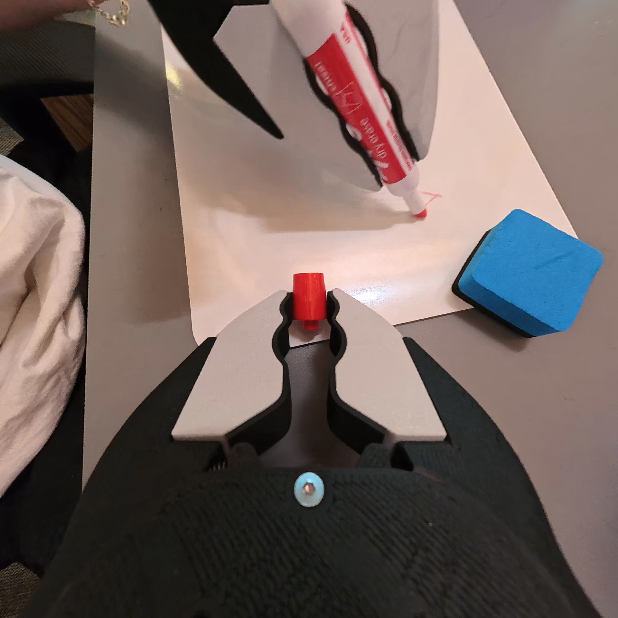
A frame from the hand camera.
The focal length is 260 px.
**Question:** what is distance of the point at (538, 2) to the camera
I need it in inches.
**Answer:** 8.1 in

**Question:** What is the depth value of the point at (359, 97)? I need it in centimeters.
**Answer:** 10.0 cm

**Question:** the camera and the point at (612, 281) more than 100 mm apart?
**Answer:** yes

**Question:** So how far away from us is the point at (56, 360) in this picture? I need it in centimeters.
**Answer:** 19.7 cm

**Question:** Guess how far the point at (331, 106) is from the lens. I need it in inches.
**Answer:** 4.4 in

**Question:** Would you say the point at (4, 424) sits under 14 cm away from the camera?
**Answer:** no

